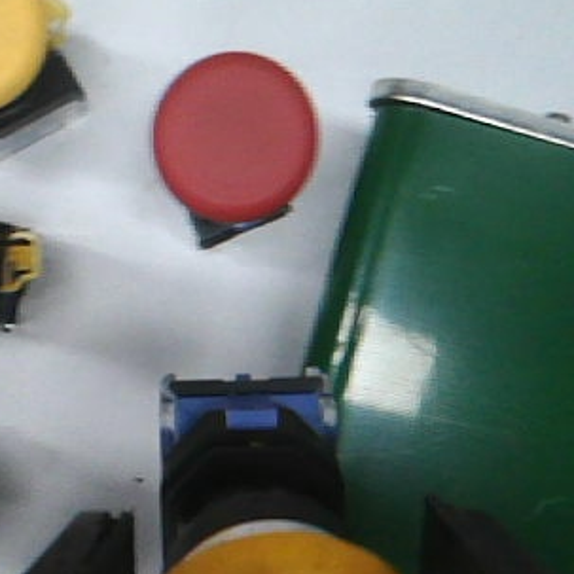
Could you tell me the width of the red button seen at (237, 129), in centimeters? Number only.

3.7

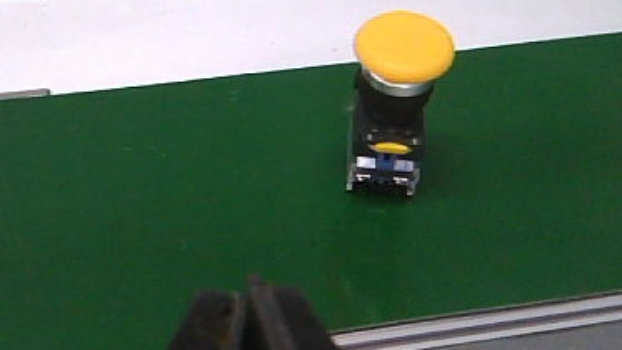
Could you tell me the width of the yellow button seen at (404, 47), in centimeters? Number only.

3.6

